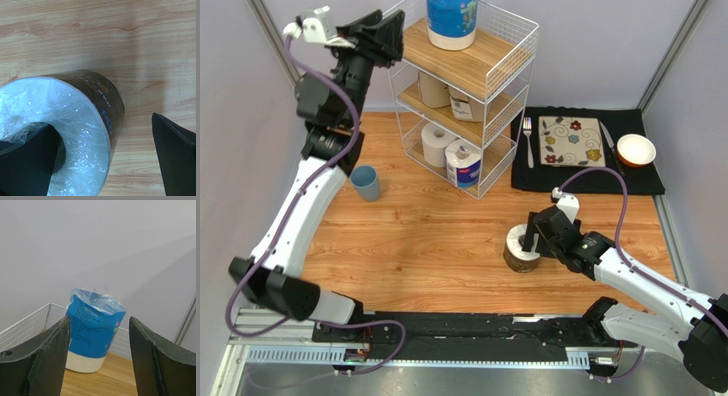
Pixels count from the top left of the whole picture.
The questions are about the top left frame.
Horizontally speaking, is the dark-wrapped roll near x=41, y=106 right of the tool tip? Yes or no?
no

